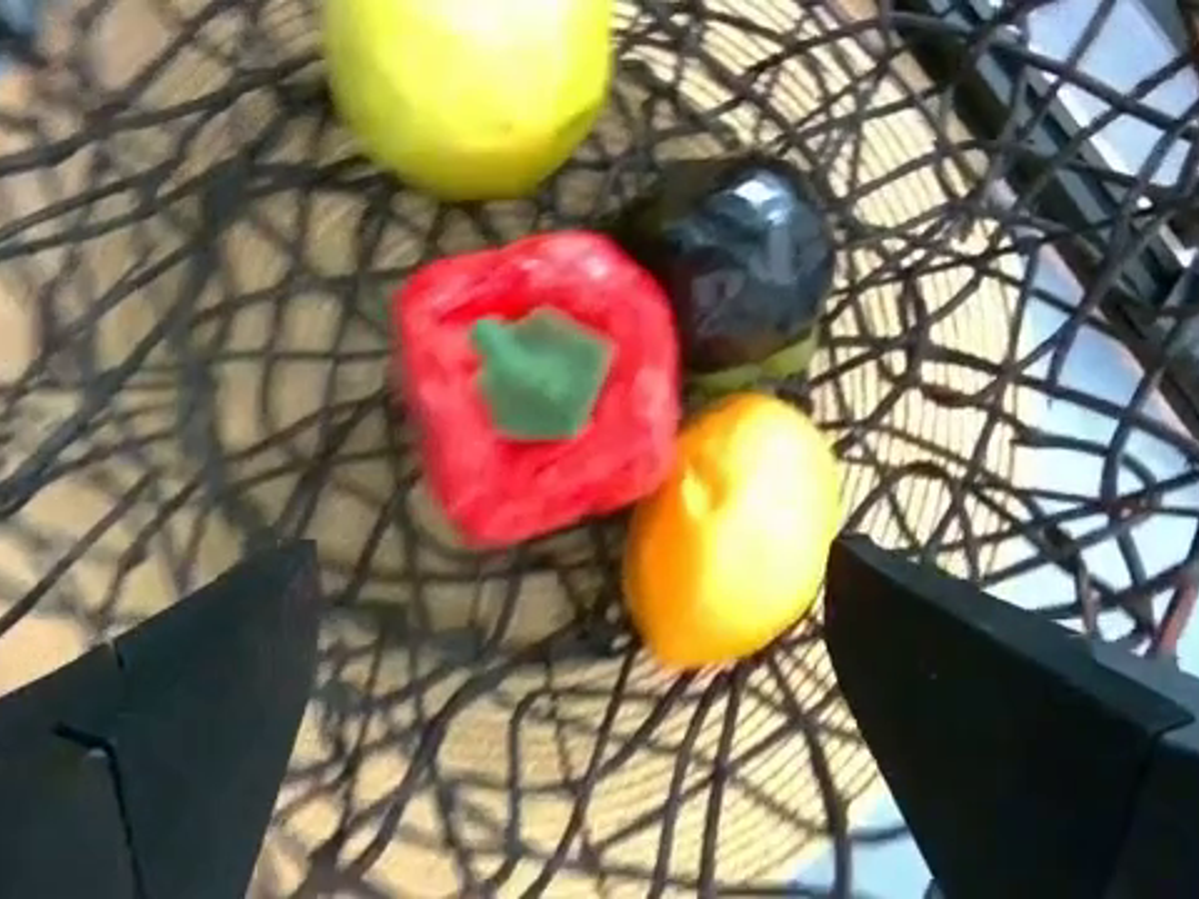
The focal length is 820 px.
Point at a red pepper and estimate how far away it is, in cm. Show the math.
Location: (540, 383)
Opposite edges: (510, 246), (578, 518)
Span in pixels = sqrt((578 - 510)^2 + (518 - 246)^2) = 280 px
True span ≈ 6.0 cm
Distance = focal length * true span / span in pixels = 820 * 6.0 / 280 = 17.6 cm
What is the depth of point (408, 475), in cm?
25.0
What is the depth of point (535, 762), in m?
0.23
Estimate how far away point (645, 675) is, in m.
0.24
